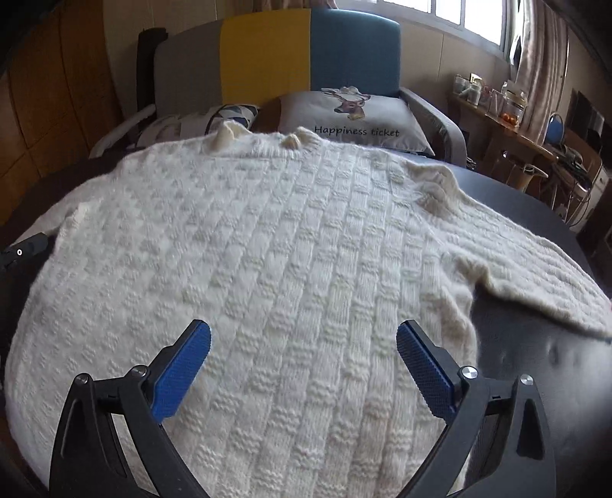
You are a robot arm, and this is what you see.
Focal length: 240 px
- Does the gap between the lens and the point at (306,94) exceed 150 centimeters?
= No
- How far back is the point at (484,213) relative to the point at (223,375), as seen by the camera, in centimetres? Roughly is fine. Digits only.
= 9
- How far away from the viewer does the sweater at pixel (268,249) sit, in centimetres? Roughly is fine. Digits only.
= 18
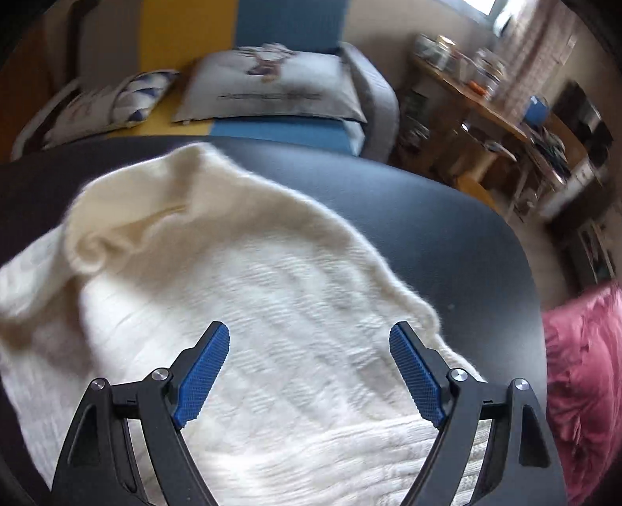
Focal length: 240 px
- Does the gap between the lens and the point at (209,243) exceed 30 centimeters?
= No
- How far away from the viewer does the cluttered wooden side table at pixel (490,110) sit, in centimetres? Roughly is fine. Digits only.
= 60
